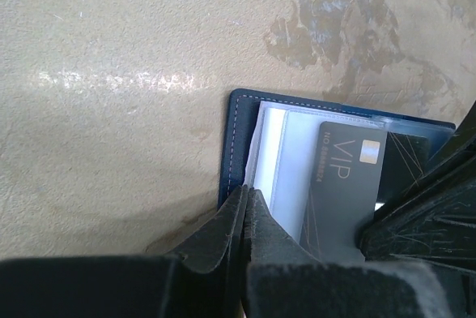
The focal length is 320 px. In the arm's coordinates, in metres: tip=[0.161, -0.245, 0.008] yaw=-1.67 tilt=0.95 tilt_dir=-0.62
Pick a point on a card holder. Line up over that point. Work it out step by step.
Card holder: at (230, 141)
Where the gripper would land: (239, 193)
Gap right in the picture ≈ -0.007 m
Gap up in the picture ≈ 0.025 m
Picture right, in the arm's axes = (cos(yaw), sin(yaw)) = (cos(-1.67), sin(-1.67)) = (-0.099, -0.995)
Picture up, in the arm's axes = (-sin(yaw), cos(yaw)) = (0.995, -0.099)
Move = gap right × picture right + gap up × picture up = -0.007 × (-0.099, -0.995) + 0.025 × (0.995, -0.099) = (0.026, 0.004) m
New position = tip + move = (0.161, -0.245) + (0.026, 0.004) = (0.187, -0.241) m
Distance to move = √(0.026² + 0.004²) = 0.026 m
Lined up before the move (within 0.02 m)? 0.026 ≥ 0.02, so no
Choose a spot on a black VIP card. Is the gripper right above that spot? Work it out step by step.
Black VIP card: at (344, 182)
Where the gripper would land: (239, 193)
Gap right in the picture ≈ 0.042 m
Gap up in the picture ≈ 0.005 m
Picture right, in the arm's axes = (cos(yaw), sin(yaw)) = (cos(-1.67), sin(-1.67)) = (-0.099, -0.995)
Picture up, in the arm's axes = (-sin(yaw), cos(yaw)) = (0.995, -0.099)
Move = gap right × picture right + gap up × picture up = 0.042 × (-0.099, -0.995) + 0.005 × (0.995, -0.099) = (0.001, -0.042) m
New position = tip + move = (0.161, -0.245) + (0.001, -0.042) = (0.162, -0.287) m
Distance to move = √(0.001² + (-0.042)²) = 0.042 m
Lined up (within 0.02 m)? 0.042 ≥ 0.02, so no
